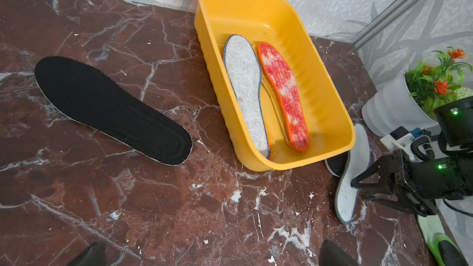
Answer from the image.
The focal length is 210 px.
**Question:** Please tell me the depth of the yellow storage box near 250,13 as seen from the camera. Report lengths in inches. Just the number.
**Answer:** 19.0

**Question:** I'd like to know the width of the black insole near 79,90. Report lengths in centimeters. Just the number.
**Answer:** 6.8

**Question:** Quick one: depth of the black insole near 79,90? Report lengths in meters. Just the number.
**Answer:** 0.296

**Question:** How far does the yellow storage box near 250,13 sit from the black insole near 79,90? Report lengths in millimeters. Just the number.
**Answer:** 384

